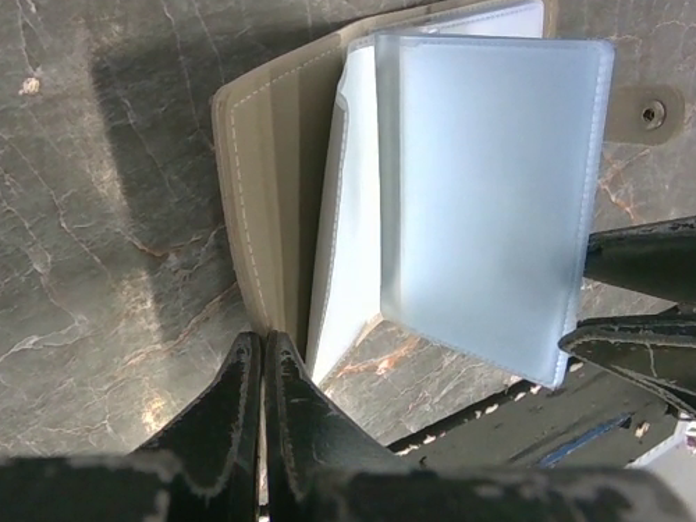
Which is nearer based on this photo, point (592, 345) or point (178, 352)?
point (592, 345)

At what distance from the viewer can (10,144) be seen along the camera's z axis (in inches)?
5.04

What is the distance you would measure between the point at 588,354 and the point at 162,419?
122 millimetres

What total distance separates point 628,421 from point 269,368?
1.153 ft

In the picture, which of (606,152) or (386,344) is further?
(606,152)

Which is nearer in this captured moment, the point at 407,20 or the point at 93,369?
the point at 93,369

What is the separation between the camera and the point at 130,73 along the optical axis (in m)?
0.140

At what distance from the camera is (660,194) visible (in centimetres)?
32.5

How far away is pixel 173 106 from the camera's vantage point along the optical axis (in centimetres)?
14.9

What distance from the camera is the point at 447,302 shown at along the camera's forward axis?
17.5cm

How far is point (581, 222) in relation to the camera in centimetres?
14.9

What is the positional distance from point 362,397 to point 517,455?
0.141 meters

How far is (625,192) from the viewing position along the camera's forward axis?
0.997ft

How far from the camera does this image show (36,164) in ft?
0.437

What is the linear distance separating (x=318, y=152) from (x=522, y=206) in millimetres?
53

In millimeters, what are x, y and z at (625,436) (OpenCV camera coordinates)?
(177, 113, 410)

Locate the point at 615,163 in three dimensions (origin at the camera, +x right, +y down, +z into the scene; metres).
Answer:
(0.119, -0.044, 0.289)

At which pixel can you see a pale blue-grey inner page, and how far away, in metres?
(493,199), 0.157 metres
